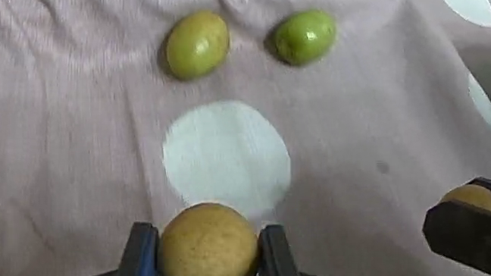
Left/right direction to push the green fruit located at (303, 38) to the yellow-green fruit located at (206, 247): left.
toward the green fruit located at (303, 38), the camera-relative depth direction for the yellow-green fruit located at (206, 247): farther
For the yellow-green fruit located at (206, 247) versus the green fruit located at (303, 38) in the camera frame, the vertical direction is down.
